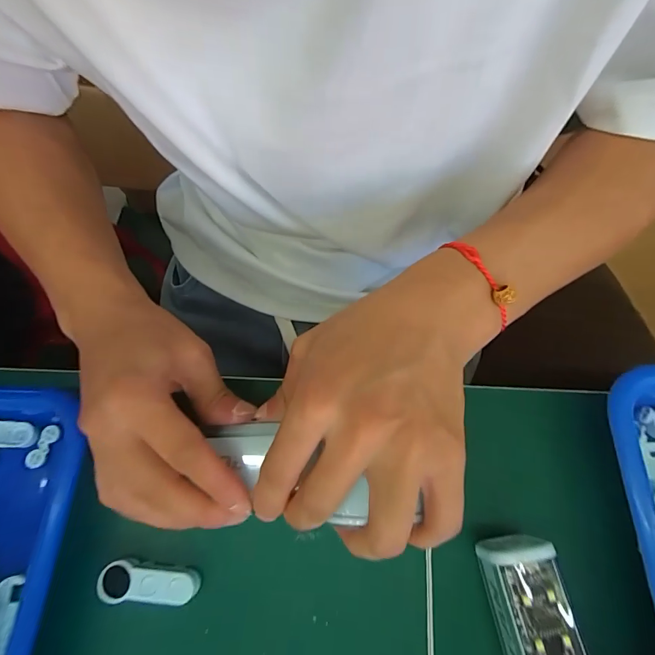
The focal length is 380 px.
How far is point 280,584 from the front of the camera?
0.216m

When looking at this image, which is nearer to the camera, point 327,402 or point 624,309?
point 327,402

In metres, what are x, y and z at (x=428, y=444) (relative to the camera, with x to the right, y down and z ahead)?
(0.039, 0.045, 0.146)

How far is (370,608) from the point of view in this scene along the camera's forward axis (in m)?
0.204

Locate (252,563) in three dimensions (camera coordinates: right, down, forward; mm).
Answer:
(-44, 138, 219)

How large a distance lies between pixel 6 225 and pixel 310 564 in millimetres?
270

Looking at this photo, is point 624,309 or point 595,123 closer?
point 595,123

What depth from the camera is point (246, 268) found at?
316 millimetres

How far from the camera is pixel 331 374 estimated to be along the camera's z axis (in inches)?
5.95

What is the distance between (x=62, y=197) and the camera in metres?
0.237

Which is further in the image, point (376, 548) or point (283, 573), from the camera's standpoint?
point (283, 573)

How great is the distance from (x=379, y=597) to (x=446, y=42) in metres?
0.268

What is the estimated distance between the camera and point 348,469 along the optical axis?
0.146 metres

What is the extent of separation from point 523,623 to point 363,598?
82 mm

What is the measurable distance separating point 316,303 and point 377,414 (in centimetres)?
17.9

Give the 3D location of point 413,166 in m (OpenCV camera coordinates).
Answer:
(0.046, -0.087, 0.203)

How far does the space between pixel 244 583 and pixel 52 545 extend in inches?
3.98

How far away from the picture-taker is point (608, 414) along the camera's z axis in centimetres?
19.6

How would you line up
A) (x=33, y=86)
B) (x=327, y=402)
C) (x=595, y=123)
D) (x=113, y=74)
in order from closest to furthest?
(x=327, y=402) → (x=113, y=74) → (x=595, y=123) → (x=33, y=86)

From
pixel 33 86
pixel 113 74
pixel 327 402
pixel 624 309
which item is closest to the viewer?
pixel 327 402

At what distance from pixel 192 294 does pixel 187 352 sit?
0.174 metres

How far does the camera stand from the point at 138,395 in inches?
6.78

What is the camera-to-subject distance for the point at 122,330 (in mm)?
187
